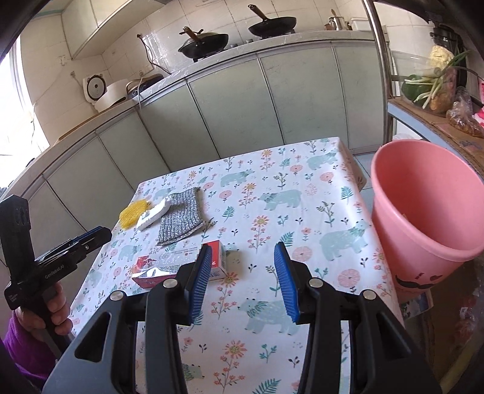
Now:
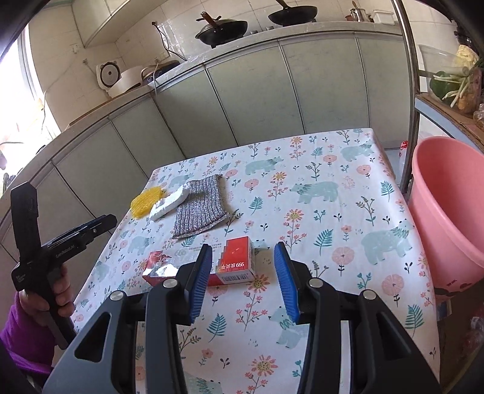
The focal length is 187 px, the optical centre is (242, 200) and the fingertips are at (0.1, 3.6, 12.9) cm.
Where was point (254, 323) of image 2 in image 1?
[226, 313]
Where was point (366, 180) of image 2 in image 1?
[328, 186]
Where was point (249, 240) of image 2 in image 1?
[220, 243]
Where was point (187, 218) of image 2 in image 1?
[169, 227]
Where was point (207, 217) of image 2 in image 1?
[187, 226]
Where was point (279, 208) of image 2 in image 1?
[248, 215]
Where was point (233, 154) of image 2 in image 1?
[210, 167]
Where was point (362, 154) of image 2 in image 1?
[326, 162]
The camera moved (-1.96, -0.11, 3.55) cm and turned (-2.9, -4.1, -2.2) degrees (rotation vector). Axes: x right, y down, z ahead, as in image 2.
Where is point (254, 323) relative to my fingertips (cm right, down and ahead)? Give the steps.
In image 1: (226, 313)
Lens distortion: too large to triangulate
Depth ≈ 13.9 cm
Right of the camera ≈ 1.1 cm
Down from the camera ≈ 11.0 cm
Offset = (right, down, depth) - fingertips = (1.1, 11.0, 13.9) - (0.1, 3.6, 12.9) = (1.0, 7.4, 1.0) cm
Between the fingers? no
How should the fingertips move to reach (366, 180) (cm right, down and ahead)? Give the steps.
In image 1: (328, 186)
Lens distortion: too large to triangulate
Depth ≈ 20.8 cm
Right of the camera ≈ 16.5 cm
Down from the camera ≈ -2.6 cm
Offset = (right, down, depth) - fingertips = (16.5, -2.6, 20.8) - (0.1, 3.6, 12.9) = (16.4, -6.2, 7.9) cm
Between the fingers? no
